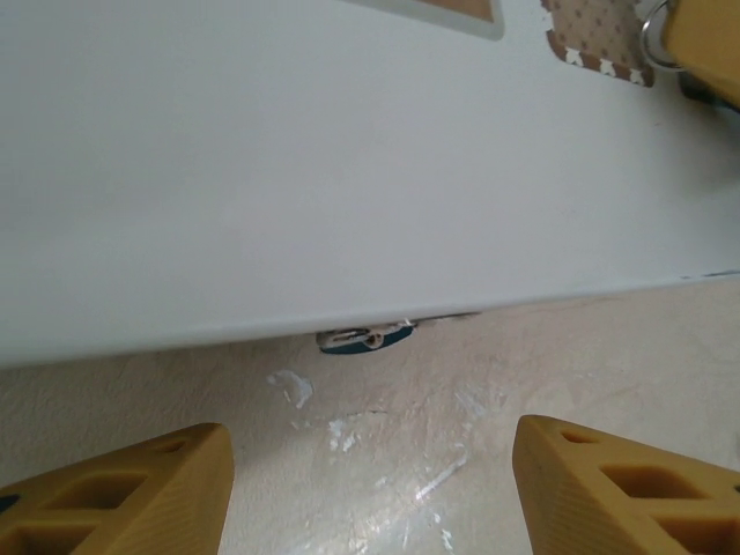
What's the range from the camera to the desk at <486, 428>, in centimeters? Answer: 17.0 centimeters from the camera.
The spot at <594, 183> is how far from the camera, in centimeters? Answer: Roughly 8.7 centimeters from the viewpoint.
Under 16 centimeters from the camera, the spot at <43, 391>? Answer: yes
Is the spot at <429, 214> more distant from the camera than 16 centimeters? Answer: no
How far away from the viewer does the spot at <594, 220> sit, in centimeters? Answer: Roughly 8.5 centimeters from the viewpoint.
